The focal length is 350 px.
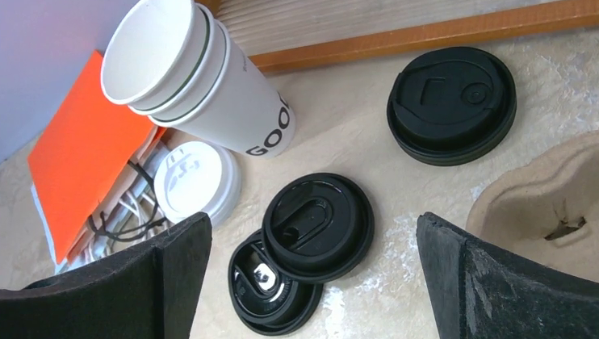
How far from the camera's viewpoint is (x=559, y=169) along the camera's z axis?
0.530 ft

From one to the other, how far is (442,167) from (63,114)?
1.834 feet

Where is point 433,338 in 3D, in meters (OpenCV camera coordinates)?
(0.086, 0.109, 0.217)

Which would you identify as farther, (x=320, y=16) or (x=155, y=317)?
(x=320, y=16)

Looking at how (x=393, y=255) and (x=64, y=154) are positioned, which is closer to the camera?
(x=393, y=255)

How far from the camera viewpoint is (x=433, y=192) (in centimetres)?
24.7

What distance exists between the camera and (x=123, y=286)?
0.274 feet

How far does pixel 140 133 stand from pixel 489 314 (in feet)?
1.322

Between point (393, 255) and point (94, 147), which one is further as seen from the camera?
point (94, 147)

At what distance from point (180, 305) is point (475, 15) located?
28.8 cm

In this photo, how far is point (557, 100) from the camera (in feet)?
0.734

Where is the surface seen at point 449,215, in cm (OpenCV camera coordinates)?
(10.4, 3.2, 23.6)

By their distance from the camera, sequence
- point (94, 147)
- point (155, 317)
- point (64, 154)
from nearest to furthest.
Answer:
point (155, 317) < point (94, 147) < point (64, 154)

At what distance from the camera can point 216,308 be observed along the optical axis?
31.5 centimetres

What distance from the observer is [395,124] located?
26.2 cm

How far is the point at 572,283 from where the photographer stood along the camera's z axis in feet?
0.231

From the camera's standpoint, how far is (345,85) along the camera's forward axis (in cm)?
32.0

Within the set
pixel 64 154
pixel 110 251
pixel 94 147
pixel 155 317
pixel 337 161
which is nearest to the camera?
pixel 155 317

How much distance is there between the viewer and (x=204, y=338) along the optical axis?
311mm

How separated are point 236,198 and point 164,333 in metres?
0.236

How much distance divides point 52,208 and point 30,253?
4.58 inches

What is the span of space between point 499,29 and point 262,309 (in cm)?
26.6

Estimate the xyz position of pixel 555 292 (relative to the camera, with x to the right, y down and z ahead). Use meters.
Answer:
(0.048, 0.023, 0.062)
